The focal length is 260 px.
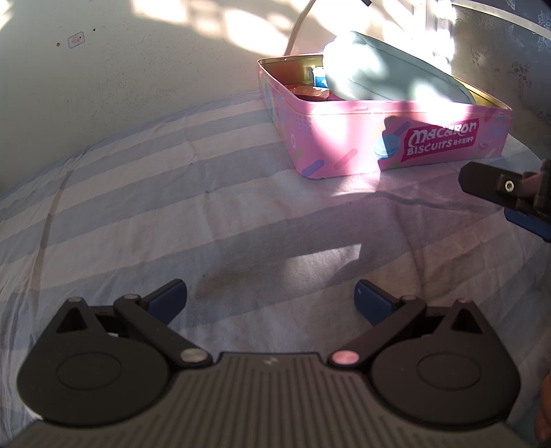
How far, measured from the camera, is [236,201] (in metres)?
0.22

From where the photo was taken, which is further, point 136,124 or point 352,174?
point 136,124

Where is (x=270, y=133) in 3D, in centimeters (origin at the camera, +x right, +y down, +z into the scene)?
(0.1, -10.9, 30.2)

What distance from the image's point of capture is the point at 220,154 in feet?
0.91

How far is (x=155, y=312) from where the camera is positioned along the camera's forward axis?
101 mm

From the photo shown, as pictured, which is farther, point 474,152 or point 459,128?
point 474,152

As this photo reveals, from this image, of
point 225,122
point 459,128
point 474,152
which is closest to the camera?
point 459,128

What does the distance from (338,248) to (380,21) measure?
1.951ft

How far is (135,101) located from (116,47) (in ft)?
0.39

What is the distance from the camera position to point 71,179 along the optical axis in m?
0.30

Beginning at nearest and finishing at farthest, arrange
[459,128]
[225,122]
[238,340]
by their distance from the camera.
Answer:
[238,340]
[459,128]
[225,122]

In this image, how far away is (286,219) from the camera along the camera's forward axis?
0.643 feet

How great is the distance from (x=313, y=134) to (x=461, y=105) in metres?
0.16

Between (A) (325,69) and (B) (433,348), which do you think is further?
(A) (325,69)

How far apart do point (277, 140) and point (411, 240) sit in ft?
0.61

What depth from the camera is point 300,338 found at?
13.2cm

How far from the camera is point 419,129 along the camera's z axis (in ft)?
0.64

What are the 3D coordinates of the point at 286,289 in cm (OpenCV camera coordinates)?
(1.0, 4.1, 15.5)

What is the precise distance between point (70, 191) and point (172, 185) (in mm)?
183

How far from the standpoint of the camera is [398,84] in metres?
0.23

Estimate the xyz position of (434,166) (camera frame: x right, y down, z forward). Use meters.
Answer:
(0.175, -0.060, 0.227)

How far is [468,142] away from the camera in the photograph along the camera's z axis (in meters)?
0.21

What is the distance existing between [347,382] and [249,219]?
0.525 feet
